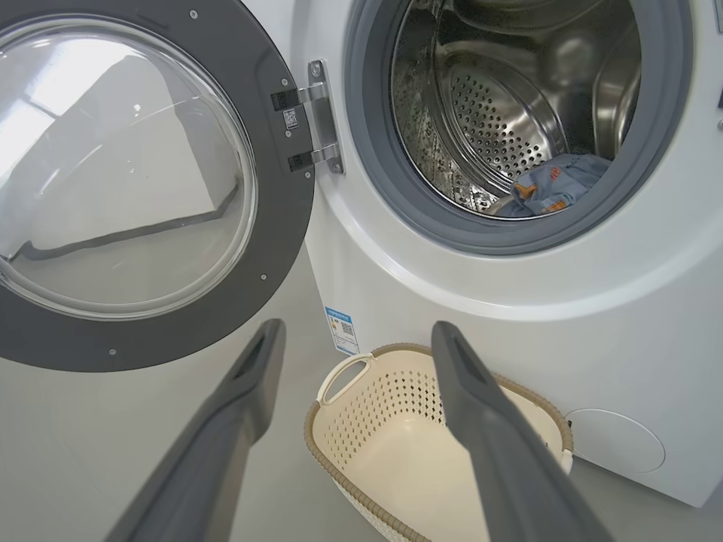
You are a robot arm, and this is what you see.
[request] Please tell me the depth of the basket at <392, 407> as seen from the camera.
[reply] Close to 59.1 centimeters.
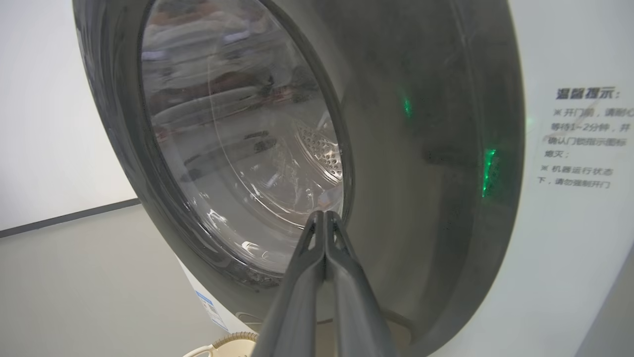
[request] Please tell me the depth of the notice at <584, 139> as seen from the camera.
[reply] Close to 9.3 centimeters.
